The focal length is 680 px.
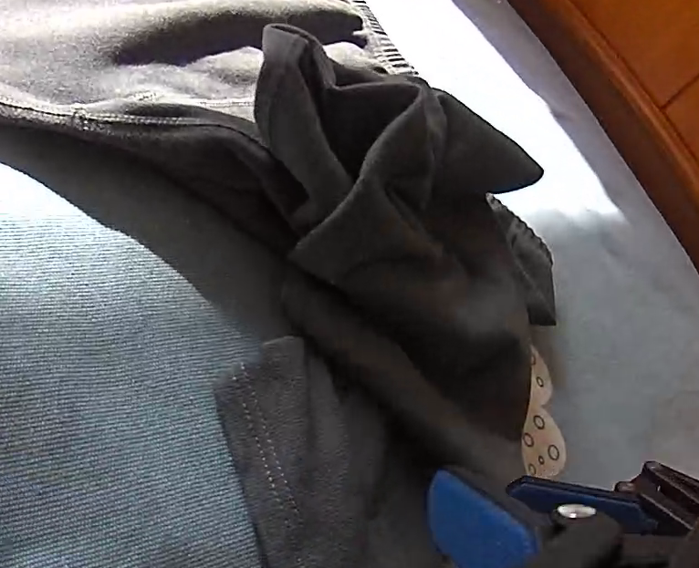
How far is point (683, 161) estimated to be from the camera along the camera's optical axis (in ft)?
2.371

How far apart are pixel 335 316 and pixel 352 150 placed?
65 millimetres

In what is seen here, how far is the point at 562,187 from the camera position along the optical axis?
1.814ft

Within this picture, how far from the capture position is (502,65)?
25.45 inches

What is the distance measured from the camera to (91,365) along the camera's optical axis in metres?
0.201

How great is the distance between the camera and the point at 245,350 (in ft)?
0.801

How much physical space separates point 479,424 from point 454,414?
1.8cm

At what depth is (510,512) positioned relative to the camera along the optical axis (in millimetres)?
110

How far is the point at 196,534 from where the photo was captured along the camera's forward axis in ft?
0.636

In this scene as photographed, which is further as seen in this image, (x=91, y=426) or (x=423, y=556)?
(x=423, y=556)

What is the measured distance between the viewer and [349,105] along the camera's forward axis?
25.3 cm

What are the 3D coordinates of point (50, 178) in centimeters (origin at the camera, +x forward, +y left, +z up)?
(22.8, 10.7, 4.0)

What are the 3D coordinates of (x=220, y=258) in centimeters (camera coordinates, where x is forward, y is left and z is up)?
(25.9, 5.0, 1.0)

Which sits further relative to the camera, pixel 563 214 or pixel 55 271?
pixel 563 214

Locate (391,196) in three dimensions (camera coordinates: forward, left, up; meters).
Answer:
(0.257, -0.016, 0.033)

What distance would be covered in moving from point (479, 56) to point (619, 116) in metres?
0.255

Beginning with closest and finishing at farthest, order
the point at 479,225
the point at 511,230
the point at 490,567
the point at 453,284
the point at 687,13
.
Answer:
the point at 490,567, the point at 453,284, the point at 479,225, the point at 511,230, the point at 687,13

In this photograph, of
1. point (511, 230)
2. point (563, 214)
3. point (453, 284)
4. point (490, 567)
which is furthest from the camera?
point (563, 214)

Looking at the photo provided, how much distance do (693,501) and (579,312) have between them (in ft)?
0.701

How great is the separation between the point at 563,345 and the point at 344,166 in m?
0.224

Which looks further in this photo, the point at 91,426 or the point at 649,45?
the point at 649,45

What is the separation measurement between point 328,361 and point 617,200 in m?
0.478

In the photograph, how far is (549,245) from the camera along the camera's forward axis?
47.1 centimetres
